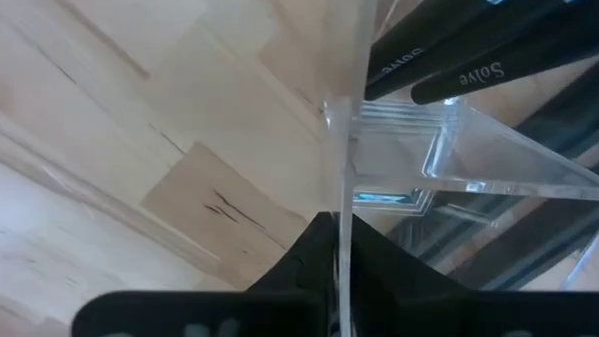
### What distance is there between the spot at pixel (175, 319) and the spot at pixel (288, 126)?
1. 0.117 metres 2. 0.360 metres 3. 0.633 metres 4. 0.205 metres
1

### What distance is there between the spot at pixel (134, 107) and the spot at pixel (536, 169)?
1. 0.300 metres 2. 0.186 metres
2

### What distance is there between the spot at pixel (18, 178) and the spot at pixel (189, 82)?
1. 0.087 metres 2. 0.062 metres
1

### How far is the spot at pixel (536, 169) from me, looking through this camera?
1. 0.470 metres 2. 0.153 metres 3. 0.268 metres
2

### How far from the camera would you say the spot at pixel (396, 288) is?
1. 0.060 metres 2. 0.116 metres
1

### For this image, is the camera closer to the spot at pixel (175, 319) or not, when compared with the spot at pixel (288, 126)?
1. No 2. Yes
2

